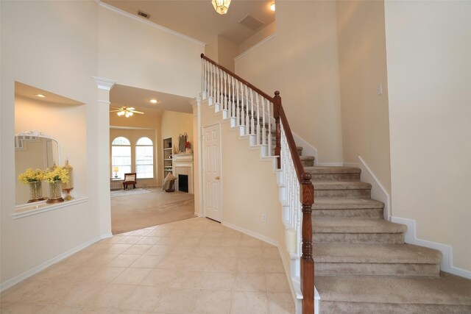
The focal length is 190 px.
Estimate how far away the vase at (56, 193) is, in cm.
282.8
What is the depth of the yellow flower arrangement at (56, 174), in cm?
283.8
